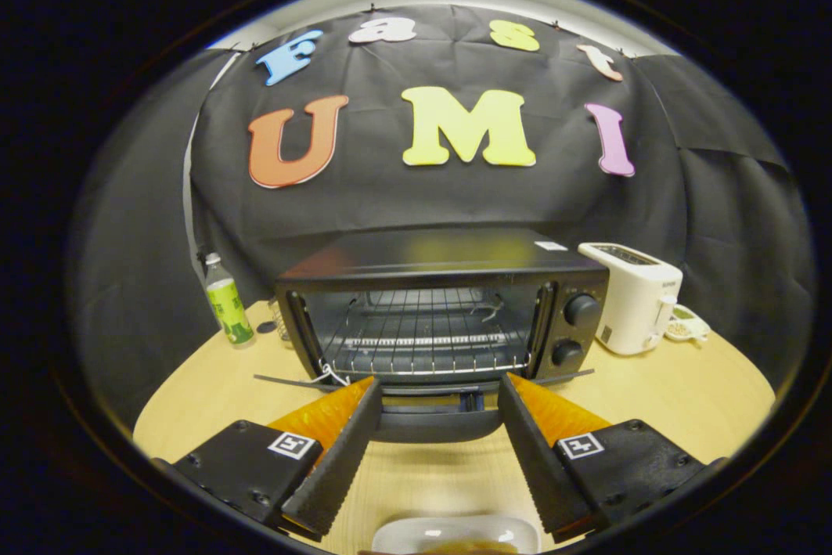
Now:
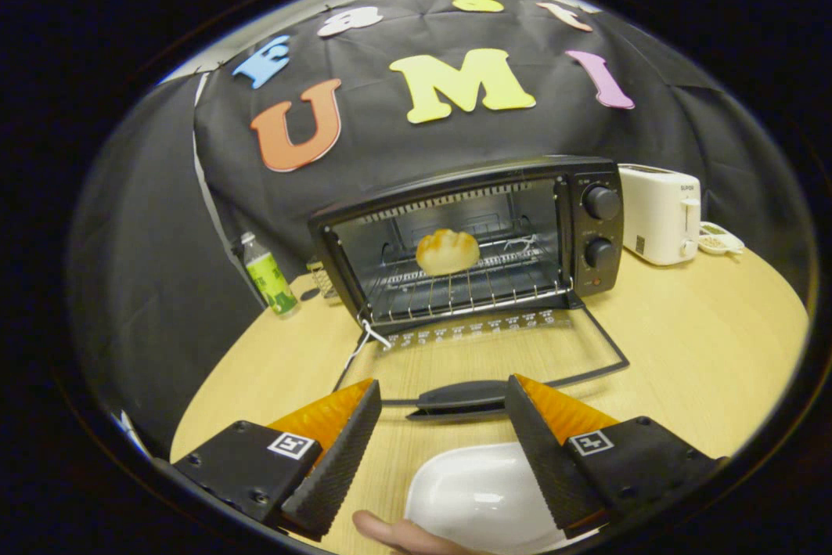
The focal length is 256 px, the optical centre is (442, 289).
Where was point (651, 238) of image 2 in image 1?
[619, 329]
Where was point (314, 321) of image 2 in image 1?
[268, 359]
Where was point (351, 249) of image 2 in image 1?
[316, 312]
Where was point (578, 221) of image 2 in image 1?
[554, 326]
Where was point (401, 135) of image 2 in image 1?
[391, 175]
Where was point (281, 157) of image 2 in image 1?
[267, 171]
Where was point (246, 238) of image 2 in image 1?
[213, 259]
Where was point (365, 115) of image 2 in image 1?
[361, 144]
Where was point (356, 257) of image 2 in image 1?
[319, 317]
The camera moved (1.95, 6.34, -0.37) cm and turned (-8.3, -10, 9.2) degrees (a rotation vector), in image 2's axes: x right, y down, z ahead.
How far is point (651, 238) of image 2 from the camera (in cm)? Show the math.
Match in image 1: (619, 329)
Lens distortion: too large to triangulate
Depth ~ 27.6 cm
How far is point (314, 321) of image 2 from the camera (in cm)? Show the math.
Match in image 1: (268, 359)
Lens distortion: too large to triangulate
Depth ~ 42.2 cm
